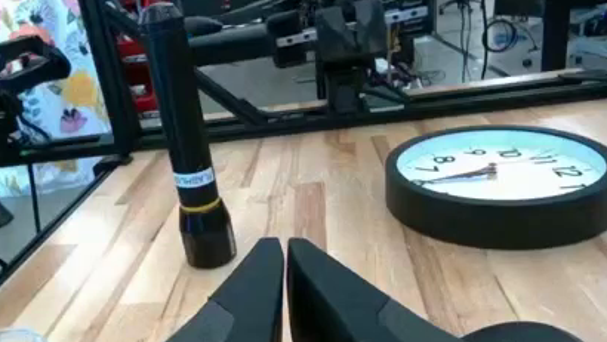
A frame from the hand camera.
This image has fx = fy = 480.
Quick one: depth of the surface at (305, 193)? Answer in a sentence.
The depth is 56.2 cm.
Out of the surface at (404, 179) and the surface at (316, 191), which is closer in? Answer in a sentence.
The closer one is the surface at (404, 179).
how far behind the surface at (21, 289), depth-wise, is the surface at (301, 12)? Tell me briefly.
Approximately 17.2 cm.
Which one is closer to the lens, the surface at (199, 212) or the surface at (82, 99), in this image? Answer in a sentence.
Pretty sure it's the surface at (199, 212).
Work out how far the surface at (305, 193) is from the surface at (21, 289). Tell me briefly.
31.5 cm or so.
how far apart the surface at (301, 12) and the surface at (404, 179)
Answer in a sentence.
They're about 25.9 cm apart.
